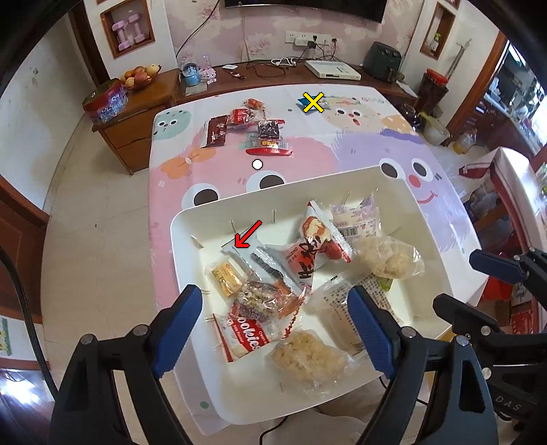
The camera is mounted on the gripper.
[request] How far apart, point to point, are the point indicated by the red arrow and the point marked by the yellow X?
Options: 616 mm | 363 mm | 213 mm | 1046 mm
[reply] 363 mm
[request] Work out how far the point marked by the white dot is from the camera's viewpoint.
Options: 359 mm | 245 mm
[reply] 359 mm
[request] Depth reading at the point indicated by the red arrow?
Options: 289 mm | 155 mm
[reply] 289 mm
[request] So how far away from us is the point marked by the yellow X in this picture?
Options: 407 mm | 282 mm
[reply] 407 mm
